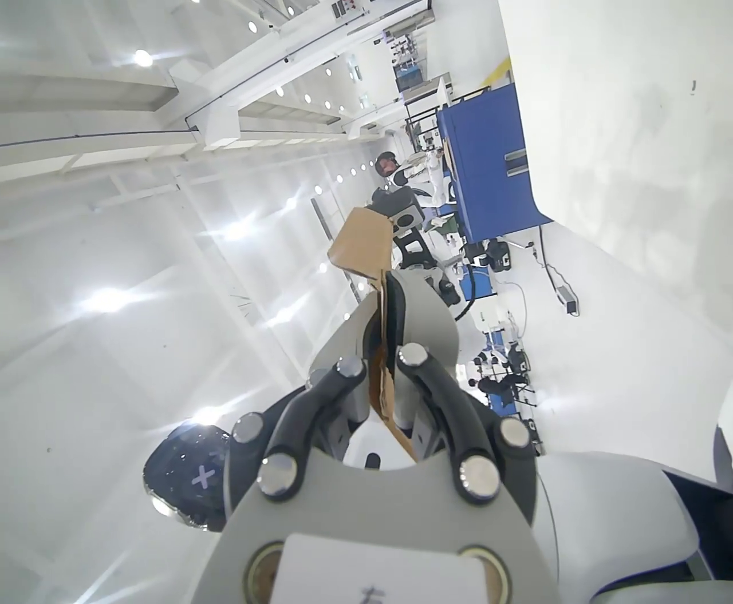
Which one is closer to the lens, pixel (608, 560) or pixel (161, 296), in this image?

Pixel (608, 560)

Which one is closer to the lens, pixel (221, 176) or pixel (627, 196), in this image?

Pixel (627, 196)

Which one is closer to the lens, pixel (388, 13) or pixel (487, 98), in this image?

Pixel (487, 98)

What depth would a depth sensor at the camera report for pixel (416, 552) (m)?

Roughly 0.046 m

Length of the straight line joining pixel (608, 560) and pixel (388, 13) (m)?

Roughly 5.064 m

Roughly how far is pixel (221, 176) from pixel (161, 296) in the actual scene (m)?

Roughly 2.037 m

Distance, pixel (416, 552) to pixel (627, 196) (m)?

Roughly 0.453 m

